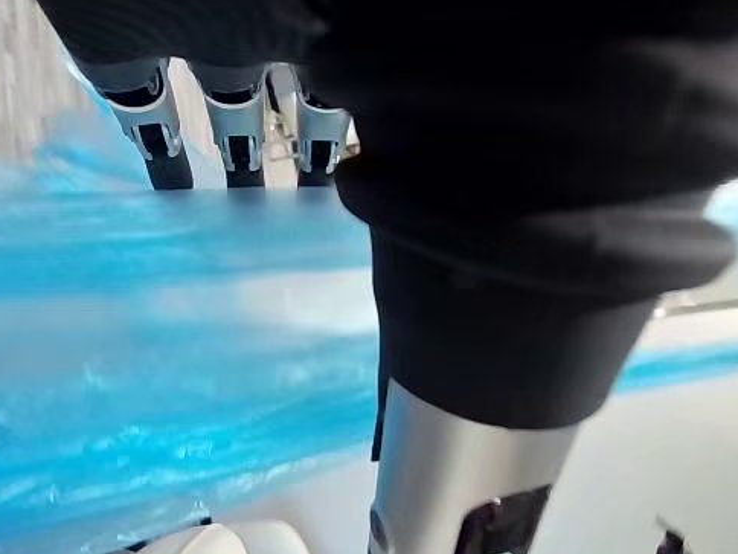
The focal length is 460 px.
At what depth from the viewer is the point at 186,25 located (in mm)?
76

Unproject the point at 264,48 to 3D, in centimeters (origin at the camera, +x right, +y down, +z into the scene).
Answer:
(-1.7, -3.8, 7.6)

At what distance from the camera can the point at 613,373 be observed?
87 millimetres

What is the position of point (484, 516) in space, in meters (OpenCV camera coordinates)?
(0.026, 0.055, 0.108)

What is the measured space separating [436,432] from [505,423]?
0.046ft

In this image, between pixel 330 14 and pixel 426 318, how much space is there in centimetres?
5.0

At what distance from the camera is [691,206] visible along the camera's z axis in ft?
0.22

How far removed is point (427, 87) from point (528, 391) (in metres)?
0.06

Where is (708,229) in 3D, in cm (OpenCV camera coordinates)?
(4.8, -0.7, 6.9)

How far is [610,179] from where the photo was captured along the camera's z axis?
0.06 m

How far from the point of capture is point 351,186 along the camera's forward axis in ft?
0.25

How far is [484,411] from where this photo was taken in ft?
0.29

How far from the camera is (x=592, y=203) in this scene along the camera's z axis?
65 mm

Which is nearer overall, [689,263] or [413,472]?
[689,263]

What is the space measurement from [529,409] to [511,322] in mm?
21

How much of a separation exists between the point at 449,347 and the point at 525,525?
0.06 metres

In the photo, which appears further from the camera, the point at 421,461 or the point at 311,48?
the point at 421,461

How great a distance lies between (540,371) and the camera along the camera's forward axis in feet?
0.27

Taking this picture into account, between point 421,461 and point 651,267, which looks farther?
point 421,461

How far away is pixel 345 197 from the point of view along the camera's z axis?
0.08 metres

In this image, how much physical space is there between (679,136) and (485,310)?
0.114 feet
